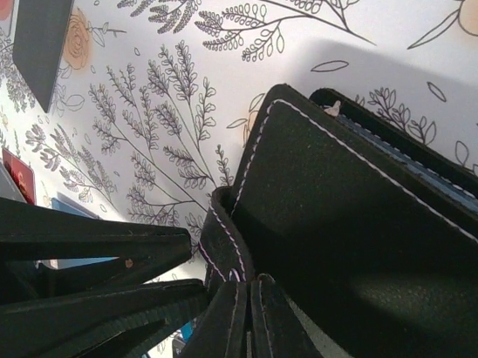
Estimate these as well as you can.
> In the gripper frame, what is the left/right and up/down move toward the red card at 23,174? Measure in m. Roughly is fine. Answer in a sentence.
To center the red card at 23,174 on the tool axis, the gripper moves 0.16 meters to the left and 0.05 meters down.
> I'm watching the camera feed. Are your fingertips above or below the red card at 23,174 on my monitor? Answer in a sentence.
In the image, the fingertips are below the red card at 23,174.
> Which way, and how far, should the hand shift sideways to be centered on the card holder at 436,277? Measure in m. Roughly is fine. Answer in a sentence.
The lateral shift required before the jaws line up with the card holder at 436,277 is 0.03 meters to the right.
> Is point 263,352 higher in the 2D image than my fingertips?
No.
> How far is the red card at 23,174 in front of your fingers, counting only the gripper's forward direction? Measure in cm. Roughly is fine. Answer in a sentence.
The red card at 23,174 lies ahead of the gripper tips, along the gripper axis, by 16 centimeters.
